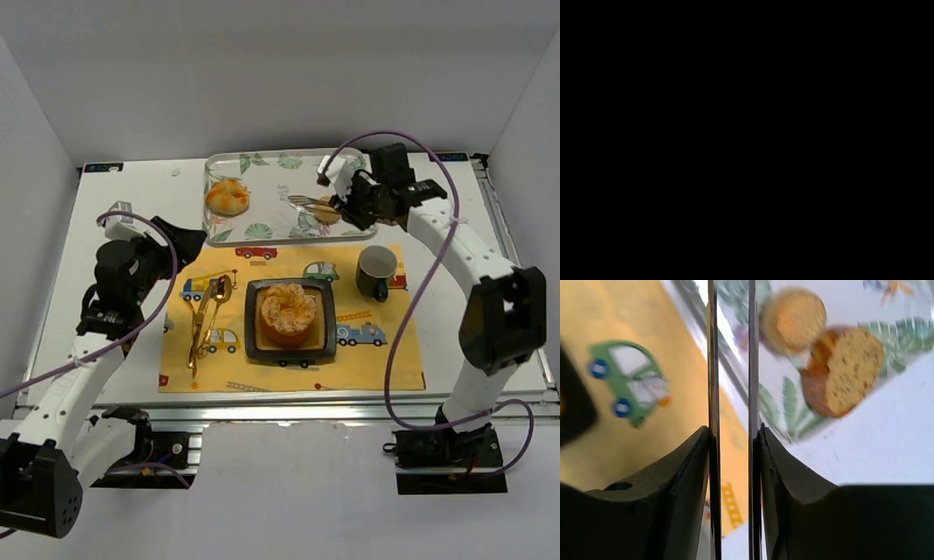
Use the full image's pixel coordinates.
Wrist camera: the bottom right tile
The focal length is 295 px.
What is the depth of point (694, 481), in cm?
10.4
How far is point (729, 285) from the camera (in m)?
0.301
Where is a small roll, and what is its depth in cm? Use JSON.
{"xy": [792, 319], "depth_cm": 28.6}
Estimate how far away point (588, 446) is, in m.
0.280
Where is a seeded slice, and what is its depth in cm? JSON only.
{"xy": [844, 369], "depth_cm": 32.7}
